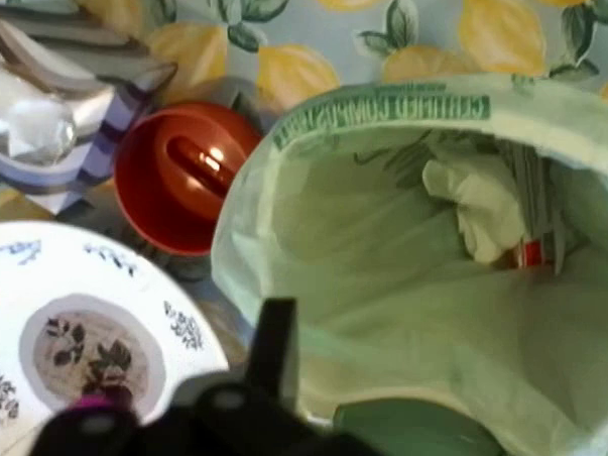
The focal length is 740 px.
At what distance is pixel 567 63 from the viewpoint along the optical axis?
59.4 centimetres

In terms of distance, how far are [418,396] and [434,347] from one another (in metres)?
0.033

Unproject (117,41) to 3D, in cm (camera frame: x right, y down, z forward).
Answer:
(-15.2, -15.2, 62.3)

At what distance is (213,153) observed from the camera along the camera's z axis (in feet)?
2.165

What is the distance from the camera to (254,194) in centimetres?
44.9

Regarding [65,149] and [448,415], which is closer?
[448,415]

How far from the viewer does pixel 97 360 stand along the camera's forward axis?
2.535 feet

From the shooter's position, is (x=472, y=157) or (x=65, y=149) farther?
(x=472, y=157)

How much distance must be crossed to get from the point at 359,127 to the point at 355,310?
0.414ft

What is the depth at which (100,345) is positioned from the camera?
0.765m

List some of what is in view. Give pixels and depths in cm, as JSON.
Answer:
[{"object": "lid", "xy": [416, 443], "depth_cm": 43.7}, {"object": "bin", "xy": [376, 102], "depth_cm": 42.3}]

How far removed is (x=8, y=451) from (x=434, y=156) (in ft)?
1.812

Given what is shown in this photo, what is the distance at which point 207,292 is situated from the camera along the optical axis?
2.406ft

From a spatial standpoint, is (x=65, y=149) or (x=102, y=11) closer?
(x=65, y=149)

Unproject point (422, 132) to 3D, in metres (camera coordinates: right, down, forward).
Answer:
(0.097, -0.078, 0.598)

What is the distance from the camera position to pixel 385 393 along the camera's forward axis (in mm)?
454

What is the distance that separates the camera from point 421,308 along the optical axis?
1.674 ft

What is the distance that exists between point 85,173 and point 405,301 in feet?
0.879
